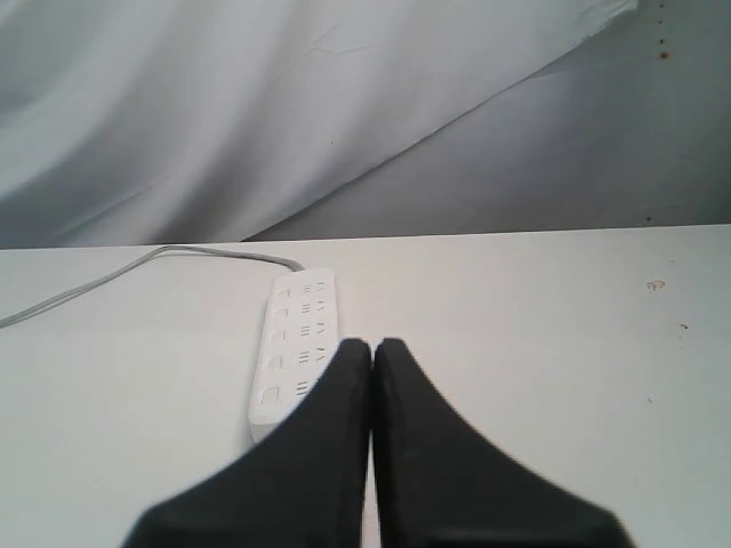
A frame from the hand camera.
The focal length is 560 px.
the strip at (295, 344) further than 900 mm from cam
No
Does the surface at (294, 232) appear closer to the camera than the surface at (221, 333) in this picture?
No
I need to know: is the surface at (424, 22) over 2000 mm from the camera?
No
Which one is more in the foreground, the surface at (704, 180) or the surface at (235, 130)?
The surface at (704, 180)
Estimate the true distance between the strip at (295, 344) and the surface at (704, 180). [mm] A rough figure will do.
713 mm
